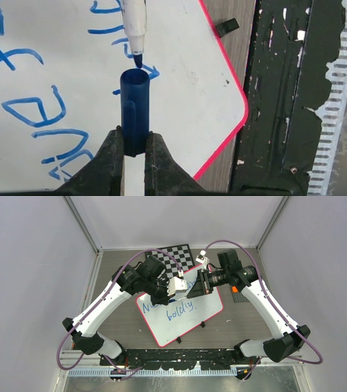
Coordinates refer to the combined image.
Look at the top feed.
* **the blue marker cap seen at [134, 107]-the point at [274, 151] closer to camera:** The blue marker cap seen at [134, 107]
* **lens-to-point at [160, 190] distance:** 8cm
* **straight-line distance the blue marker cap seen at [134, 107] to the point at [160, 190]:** 5cm
